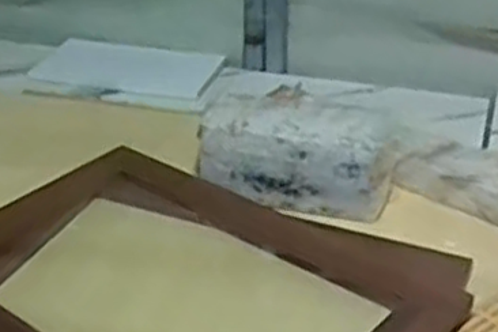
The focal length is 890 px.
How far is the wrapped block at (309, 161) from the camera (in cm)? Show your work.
Edges: (198, 129), (394, 169)
Physical span ≈ 23.3 cm
Span in pixels = √((394 − 198)² + (169 − 129)²) = 200 px
Depth = focal length × physical span ÷ span in pixels = 890 × 23.3 ÷ 200 = 103.7 cm
